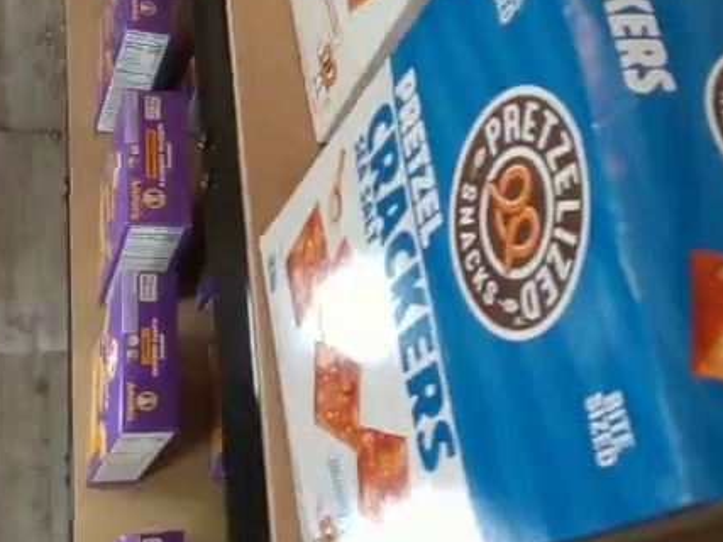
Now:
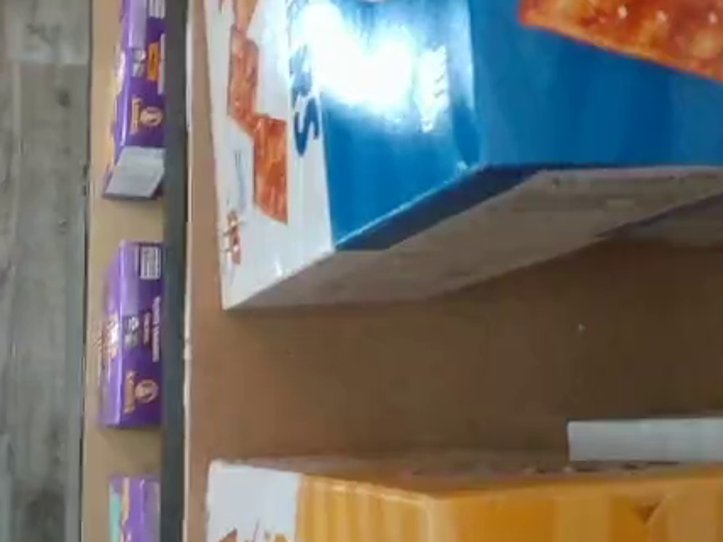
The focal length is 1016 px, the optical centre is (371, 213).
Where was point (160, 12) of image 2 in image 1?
[151, 296]
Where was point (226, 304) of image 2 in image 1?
out of view
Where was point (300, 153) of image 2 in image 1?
[429, 469]
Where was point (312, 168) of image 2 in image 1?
[447, 484]
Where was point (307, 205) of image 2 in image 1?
[443, 519]
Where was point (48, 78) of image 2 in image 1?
[26, 368]
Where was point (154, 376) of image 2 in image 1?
out of view
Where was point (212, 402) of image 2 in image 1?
out of view
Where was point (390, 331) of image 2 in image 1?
out of view
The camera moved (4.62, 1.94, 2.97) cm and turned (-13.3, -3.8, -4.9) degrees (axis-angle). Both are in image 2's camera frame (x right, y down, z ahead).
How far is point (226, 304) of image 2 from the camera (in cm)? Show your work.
Match in image 1: out of view, so can't triangulate
Estimated depth ~ 33.7 cm
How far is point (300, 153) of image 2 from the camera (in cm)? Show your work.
Match in image 1: (429, 469)
Lens distortion: small
Corrected for the turn = (429, 469) rotated by (13.3, 3.8, 4.9) degrees = (483, 236)
Shift in x = 483 - 300 = 183 px
Pixels from centre = 483 - 371 = 112 px
Depth = (focal length * move right - pixels from centre * move ahead) / shift = (1016 * 4.62 - 112 * 2.97) / 183 = (4693.92 - 332.64) / 183 = 4361.28 / 183 = 23.8 cm
